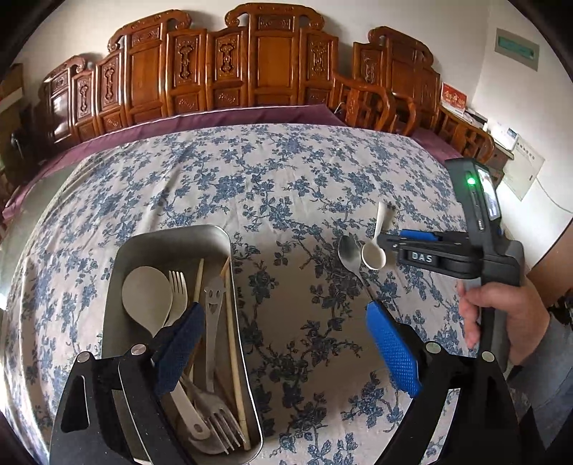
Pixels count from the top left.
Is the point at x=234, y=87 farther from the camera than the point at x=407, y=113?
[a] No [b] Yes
b
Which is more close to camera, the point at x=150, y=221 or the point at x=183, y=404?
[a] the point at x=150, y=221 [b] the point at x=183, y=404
b
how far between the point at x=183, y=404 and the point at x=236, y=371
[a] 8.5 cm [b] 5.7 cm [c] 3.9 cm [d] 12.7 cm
b
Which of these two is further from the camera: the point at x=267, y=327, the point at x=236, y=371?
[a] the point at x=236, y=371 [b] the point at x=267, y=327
b
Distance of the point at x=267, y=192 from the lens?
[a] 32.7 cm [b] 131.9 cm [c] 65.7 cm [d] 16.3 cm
a
